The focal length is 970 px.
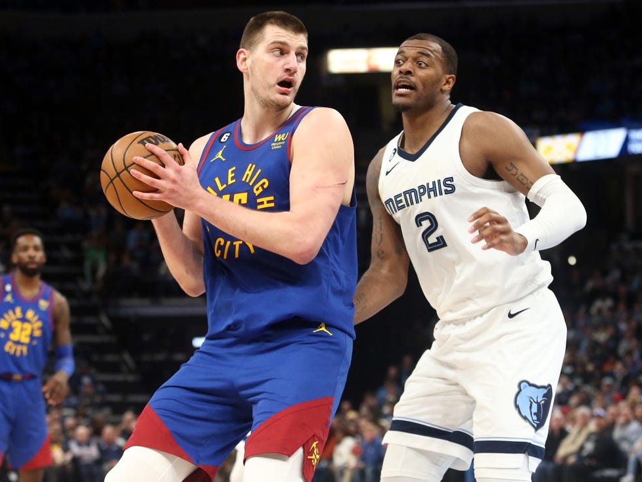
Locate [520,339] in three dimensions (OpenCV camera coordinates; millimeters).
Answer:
(864, 428, 4208)

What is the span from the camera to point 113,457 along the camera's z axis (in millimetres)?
11776

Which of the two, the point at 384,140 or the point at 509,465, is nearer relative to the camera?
the point at 509,465

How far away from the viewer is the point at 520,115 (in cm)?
2200

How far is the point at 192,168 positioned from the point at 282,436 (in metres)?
0.92

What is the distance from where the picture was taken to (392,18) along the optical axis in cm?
2581

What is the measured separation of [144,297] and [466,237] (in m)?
14.0

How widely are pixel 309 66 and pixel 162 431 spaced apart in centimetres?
1777

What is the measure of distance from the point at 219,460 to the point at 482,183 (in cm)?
175

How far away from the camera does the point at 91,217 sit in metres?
20.0

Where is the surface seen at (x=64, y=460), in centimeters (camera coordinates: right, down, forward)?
(-300, 257, 1142)

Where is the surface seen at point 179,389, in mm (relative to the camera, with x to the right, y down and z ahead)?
(-497, 520, 3411)

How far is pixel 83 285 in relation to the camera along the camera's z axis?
18.6m

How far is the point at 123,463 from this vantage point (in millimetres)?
3257

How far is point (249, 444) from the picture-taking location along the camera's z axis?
10.4ft

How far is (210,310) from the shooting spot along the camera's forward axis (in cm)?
358

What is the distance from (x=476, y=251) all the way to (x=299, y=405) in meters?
1.42

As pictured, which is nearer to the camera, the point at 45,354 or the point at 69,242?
the point at 45,354

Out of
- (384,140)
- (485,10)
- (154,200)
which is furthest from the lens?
(485,10)

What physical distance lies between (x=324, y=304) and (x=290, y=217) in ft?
1.19

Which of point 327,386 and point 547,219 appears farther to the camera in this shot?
point 547,219

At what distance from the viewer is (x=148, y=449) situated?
330 centimetres

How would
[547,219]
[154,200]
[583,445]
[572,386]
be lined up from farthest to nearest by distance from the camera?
[572,386] → [583,445] → [547,219] → [154,200]
